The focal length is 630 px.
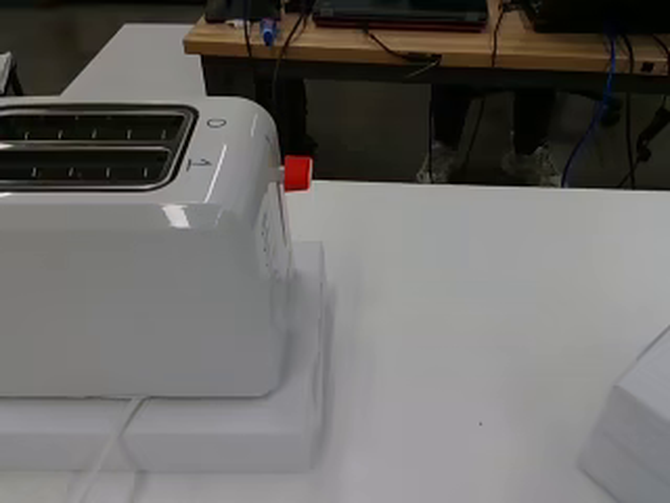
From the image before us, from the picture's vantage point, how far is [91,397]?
1.625 feet

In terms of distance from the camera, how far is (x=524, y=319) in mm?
622

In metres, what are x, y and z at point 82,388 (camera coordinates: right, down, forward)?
(-0.191, 0.103, 0.479)

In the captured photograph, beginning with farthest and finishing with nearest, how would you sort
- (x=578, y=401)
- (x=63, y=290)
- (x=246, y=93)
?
(x=246, y=93) > (x=578, y=401) > (x=63, y=290)

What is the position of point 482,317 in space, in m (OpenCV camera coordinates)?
(0.142, 0.065, 0.625)

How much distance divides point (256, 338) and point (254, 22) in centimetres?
80.9

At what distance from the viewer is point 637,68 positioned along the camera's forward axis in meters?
1.014

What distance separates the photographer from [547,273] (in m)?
0.669

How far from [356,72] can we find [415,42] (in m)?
0.108

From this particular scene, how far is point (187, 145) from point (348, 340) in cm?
26.2

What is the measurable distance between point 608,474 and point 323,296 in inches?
10.76

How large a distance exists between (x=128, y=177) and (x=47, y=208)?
5.4 cm

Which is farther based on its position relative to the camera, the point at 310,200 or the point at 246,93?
the point at 246,93

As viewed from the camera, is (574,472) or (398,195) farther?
(398,195)

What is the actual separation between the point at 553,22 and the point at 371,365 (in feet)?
2.503

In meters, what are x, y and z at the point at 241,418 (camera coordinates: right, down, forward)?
(-0.073, 0.127, 0.484)

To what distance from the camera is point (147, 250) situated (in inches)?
15.56

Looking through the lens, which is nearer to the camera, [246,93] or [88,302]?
[88,302]

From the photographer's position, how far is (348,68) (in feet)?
3.544

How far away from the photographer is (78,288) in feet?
1.357

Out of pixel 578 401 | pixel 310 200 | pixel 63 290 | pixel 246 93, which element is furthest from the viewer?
pixel 246 93

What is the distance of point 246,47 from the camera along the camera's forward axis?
106.8 cm

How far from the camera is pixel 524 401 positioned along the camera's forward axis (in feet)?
1.812
